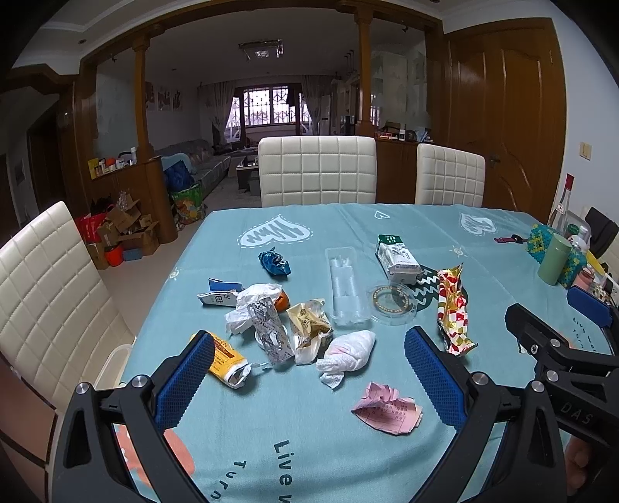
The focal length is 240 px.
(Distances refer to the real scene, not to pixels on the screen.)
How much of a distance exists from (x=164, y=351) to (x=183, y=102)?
17.580 feet

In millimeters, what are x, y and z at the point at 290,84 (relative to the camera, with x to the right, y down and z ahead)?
(-467, -4279, 4497)

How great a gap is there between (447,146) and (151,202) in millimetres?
2864

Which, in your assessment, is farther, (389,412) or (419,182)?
(419,182)

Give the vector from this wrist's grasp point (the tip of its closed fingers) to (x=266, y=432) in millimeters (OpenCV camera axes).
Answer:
(-43, 133, 59)

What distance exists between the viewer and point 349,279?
39.4 cm

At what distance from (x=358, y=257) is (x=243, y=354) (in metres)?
0.28

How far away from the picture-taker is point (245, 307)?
279mm

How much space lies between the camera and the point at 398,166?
76.53 inches

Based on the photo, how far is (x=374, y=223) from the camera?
1.910 ft

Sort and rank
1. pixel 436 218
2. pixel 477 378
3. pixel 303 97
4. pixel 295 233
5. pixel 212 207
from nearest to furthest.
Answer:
pixel 477 378 < pixel 295 233 < pixel 436 218 < pixel 212 207 < pixel 303 97

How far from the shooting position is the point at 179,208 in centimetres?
231.8

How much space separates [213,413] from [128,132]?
9.729ft

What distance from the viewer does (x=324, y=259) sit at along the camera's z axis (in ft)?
1.47

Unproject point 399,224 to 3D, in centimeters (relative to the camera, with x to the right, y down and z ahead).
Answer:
(23.0, -9.8, 57.7)

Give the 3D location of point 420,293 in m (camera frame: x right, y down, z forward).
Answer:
(0.182, 0.051, 0.360)

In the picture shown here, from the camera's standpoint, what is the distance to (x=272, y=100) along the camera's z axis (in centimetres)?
467.6

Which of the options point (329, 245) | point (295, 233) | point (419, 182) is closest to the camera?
point (329, 245)

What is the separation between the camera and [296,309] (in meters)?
0.29

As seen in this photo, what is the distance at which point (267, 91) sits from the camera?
4.54 m

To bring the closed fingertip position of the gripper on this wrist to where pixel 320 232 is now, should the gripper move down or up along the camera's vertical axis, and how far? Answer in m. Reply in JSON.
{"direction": "up", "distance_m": 0.104}

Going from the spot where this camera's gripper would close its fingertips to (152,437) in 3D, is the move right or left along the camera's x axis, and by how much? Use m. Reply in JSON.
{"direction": "left", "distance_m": 0.041}

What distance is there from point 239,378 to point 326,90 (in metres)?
6.08

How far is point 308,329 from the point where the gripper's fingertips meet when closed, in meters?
0.14

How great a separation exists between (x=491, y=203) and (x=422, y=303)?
169.0 cm

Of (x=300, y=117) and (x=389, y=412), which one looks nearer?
(x=389, y=412)

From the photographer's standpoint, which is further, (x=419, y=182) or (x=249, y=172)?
(x=249, y=172)
